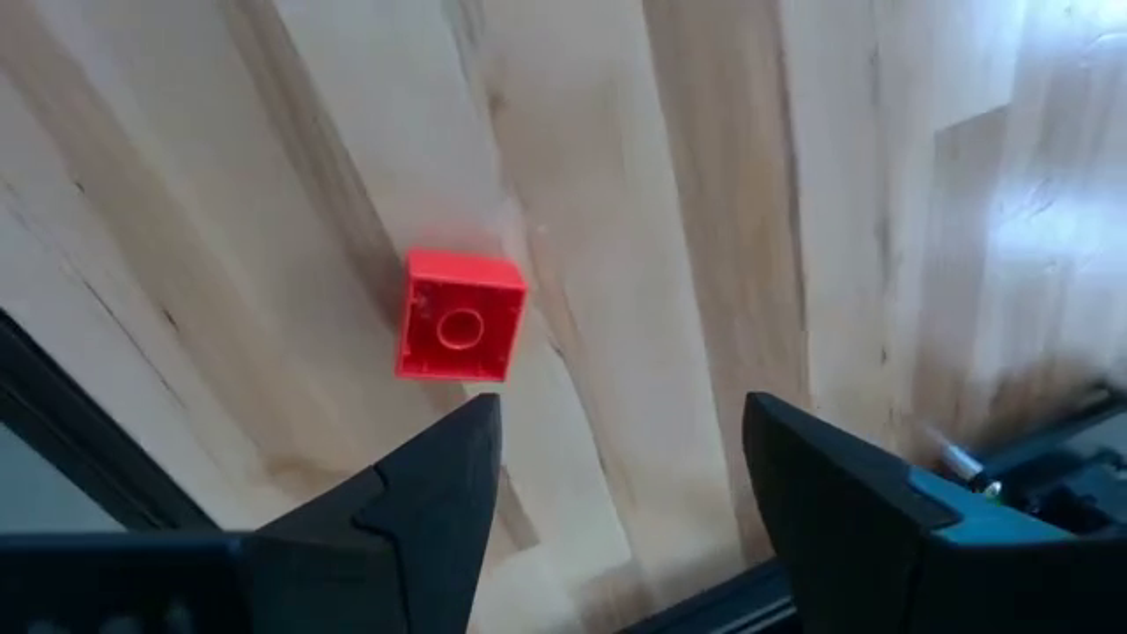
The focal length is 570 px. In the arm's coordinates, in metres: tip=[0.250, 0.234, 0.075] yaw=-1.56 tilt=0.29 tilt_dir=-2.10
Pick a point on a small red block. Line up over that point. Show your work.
Small red block: at (467, 289)
Going straight down, the gripper lands at: (544, 253)
Offset right in the image ≈ -0.026 m
Offset up in the image ≈ 0.001 m
Image right, in the arm's axes = (cos(yaw), sin(yaw)) = (cos(-1.56), sin(-1.56)) = (0.011, -1.000)
Image up, in the arm's axes = (-sin(yaw), cos(yaw)) = (1.000, 0.011)
Move = offset right · image right + offset up · image up = -0.026 · (0.011, -1.000) + 0.001 · (1.000, 0.011) = (0.001, 0.026) m
New position = tip + move = (0.250, 0.234) + (0.001, 0.026) = (0.251, 0.260) m
Distance to move = √(0.001² + 0.026²) = 0.026 m
Lined up before moving (within 0.02 m)? 0.026 ≥ 0.02, so no
